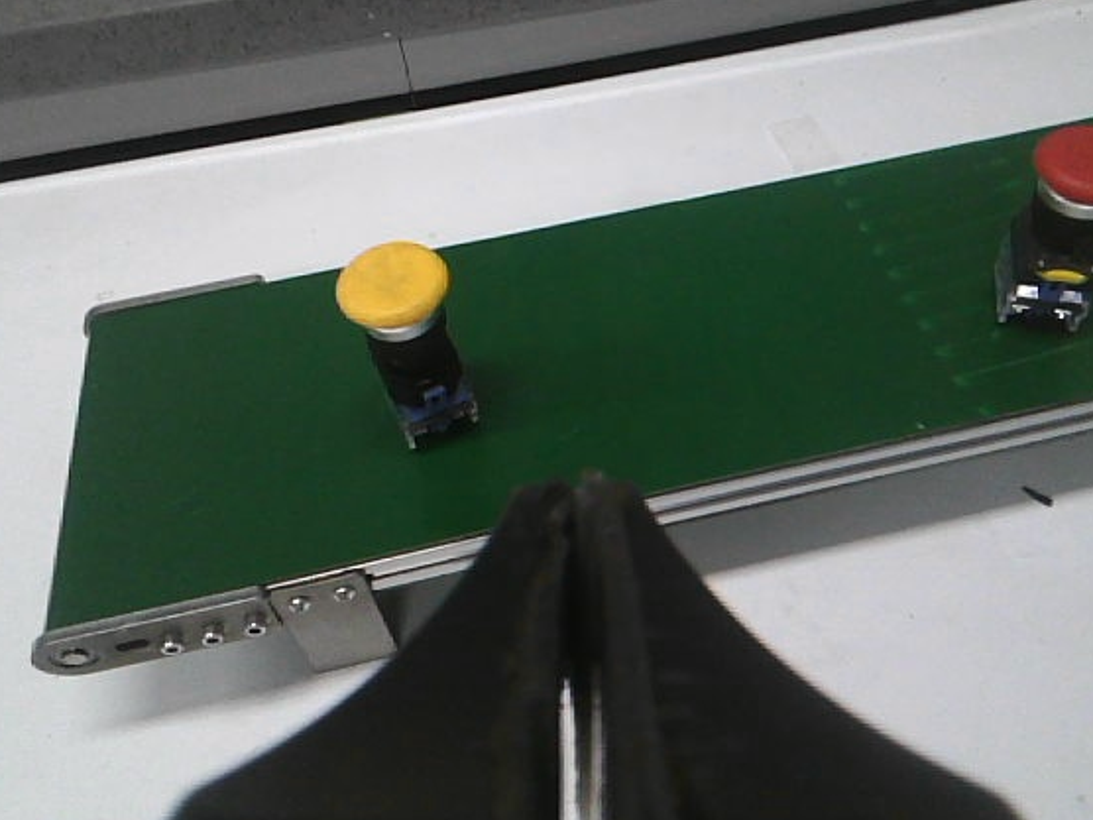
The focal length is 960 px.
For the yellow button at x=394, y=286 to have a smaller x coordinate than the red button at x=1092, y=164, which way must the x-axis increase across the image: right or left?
right

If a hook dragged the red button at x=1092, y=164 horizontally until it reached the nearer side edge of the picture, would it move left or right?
right

